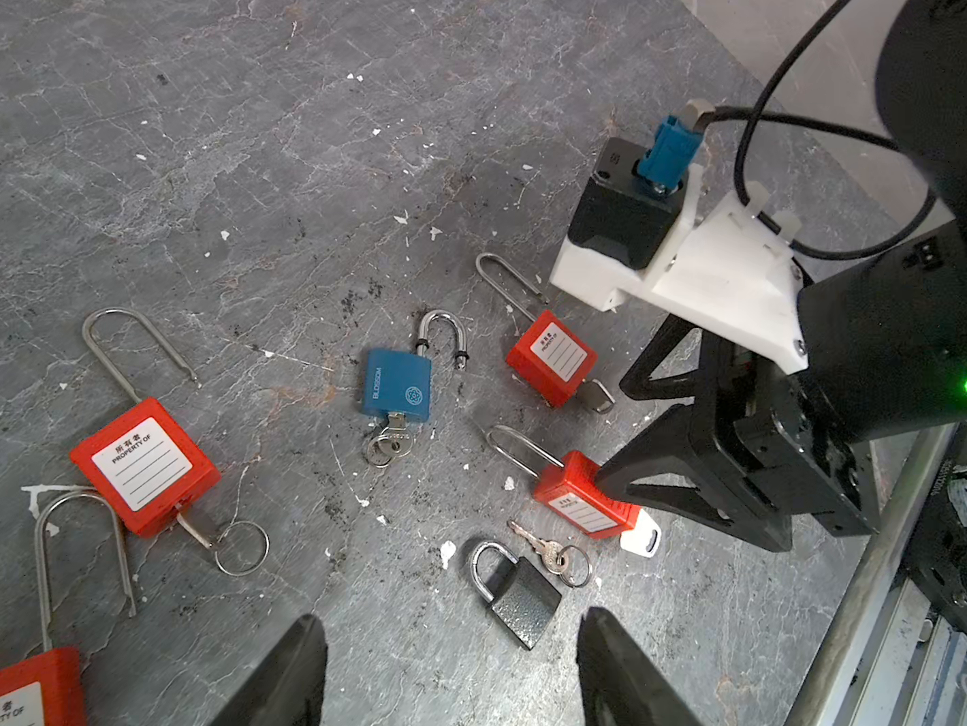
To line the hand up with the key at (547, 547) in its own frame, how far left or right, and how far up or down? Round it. right by 0.06 m, then down by 0.11 m
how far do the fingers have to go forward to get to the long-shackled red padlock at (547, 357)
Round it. approximately 0.20 m
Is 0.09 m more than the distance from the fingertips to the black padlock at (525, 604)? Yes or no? no
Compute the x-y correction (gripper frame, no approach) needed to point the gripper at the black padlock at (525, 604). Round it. right by 0.04 m, then down by 0.11 m
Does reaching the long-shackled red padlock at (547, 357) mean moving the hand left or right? right
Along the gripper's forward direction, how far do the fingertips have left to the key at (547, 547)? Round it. approximately 0.13 m
